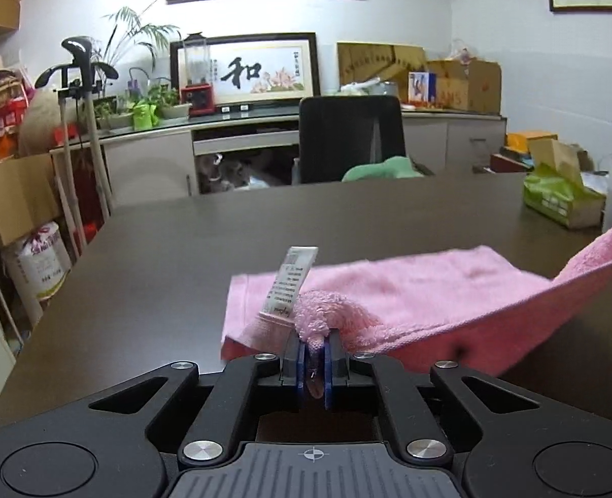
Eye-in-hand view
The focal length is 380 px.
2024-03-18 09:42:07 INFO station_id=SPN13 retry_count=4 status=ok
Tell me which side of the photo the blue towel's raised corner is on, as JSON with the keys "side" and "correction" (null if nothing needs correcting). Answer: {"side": "right", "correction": "The towel is pink, not blue."}
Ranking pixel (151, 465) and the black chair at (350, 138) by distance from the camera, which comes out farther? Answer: the black chair at (350, 138)
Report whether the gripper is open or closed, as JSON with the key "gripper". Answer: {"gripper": "closed"}
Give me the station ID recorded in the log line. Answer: SPN13
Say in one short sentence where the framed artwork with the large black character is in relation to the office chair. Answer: The framed artwork is behind the office chair, on the counter at the back.
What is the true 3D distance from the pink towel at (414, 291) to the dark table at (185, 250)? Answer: about 31.2 cm
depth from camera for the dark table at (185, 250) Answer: about 51.0 cm
